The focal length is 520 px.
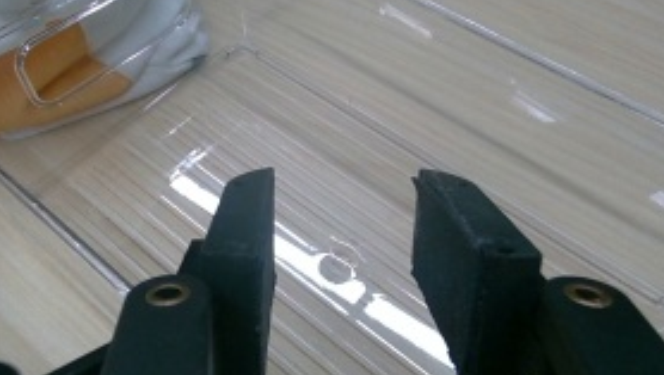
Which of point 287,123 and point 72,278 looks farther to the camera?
point 287,123

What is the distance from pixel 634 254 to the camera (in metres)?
0.240

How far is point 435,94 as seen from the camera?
287 mm

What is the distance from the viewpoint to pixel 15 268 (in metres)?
0.206

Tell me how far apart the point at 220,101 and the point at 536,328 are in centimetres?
22.2

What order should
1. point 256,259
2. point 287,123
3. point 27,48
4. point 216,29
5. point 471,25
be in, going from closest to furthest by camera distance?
point 256,259 < point 27,48 < point 287,123 < point 216,29 < point 471,25

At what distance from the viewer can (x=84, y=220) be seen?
0.221 meters

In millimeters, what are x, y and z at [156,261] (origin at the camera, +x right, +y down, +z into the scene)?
(-74, 31, 214)

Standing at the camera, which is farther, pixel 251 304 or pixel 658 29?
pixel 658 29

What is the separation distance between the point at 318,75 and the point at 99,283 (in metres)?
0.156

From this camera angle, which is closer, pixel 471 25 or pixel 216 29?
pixel 216 29

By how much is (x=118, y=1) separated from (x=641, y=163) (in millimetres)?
265

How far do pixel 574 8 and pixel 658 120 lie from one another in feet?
0.329

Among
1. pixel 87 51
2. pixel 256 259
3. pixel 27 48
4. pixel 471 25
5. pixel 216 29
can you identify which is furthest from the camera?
pixel 471 25

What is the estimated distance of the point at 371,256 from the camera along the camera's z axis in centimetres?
22.6

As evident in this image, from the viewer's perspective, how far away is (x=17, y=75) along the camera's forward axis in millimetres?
204

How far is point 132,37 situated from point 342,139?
0.370ft

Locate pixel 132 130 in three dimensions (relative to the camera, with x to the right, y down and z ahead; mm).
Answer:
(-99, -29, 252)

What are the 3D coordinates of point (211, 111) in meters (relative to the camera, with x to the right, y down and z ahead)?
(-0.063, -0.040, 0.265)

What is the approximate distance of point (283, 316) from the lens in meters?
0.206

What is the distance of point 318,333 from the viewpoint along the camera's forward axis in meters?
0.204

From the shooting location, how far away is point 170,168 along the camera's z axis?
0.241 meters

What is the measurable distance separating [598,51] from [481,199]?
11.01 inches
